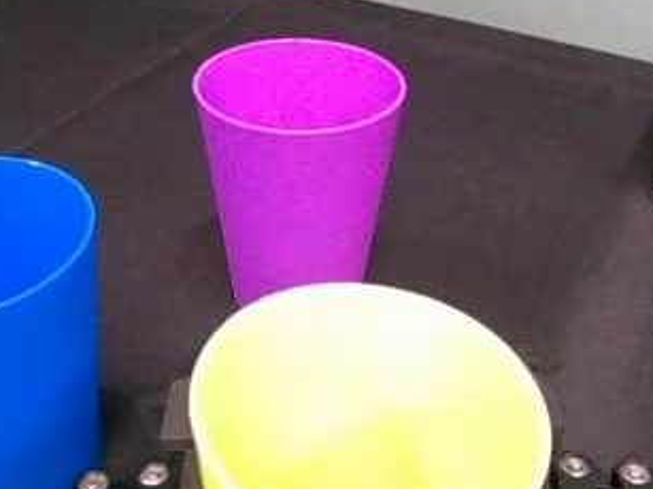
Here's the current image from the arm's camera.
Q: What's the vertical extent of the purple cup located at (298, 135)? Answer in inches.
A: 3.2 inches
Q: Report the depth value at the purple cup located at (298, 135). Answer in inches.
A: 8.9 inches
